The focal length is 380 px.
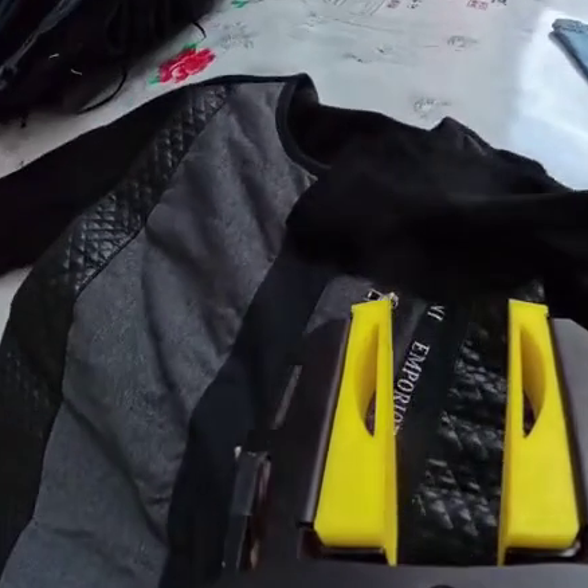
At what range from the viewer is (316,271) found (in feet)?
0.95

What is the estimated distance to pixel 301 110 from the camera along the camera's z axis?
35.7 centimetres

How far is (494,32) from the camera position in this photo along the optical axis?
0.38m

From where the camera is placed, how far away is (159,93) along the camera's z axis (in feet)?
1.48

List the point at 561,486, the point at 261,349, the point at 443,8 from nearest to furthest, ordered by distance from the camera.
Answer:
the point at 561,486, the point at 261,349, the point at 443,8

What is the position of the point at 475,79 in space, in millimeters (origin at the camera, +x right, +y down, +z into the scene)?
(185, -245, 351)

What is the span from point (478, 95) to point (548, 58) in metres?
0.14

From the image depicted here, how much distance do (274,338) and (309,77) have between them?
0.951 ft

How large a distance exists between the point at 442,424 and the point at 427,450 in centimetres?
1.9

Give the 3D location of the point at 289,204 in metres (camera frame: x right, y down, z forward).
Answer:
(-0.006, -0.074, 0.318)

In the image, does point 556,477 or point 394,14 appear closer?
point 556,477

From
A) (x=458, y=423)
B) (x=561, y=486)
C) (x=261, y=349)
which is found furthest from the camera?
(x=261, y=349)

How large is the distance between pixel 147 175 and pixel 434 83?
310 millimetres

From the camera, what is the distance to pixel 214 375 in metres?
0.27

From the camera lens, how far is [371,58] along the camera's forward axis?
39.3 centimetres

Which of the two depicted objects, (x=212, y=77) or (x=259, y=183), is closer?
(x=259, y=183)

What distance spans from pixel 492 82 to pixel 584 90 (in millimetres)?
120

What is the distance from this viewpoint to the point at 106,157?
391 mm

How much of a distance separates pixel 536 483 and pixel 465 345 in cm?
19.8

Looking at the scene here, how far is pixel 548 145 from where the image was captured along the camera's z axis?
298 mm

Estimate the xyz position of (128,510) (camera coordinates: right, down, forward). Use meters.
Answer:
(-0.136, 0.155, 0.254)

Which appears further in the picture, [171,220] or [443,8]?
[443,8]

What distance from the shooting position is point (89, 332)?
1.012ft
